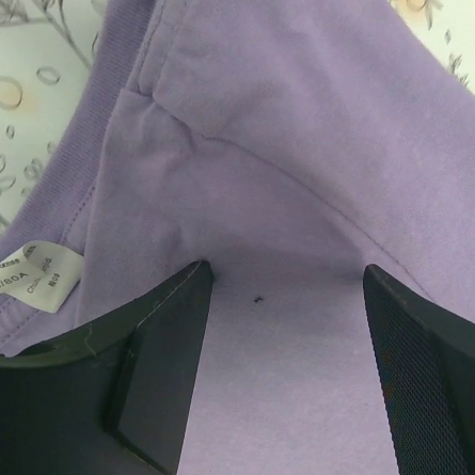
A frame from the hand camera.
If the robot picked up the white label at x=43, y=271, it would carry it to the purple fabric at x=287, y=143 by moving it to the right in the frame.
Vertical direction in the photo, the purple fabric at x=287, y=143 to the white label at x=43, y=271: down.
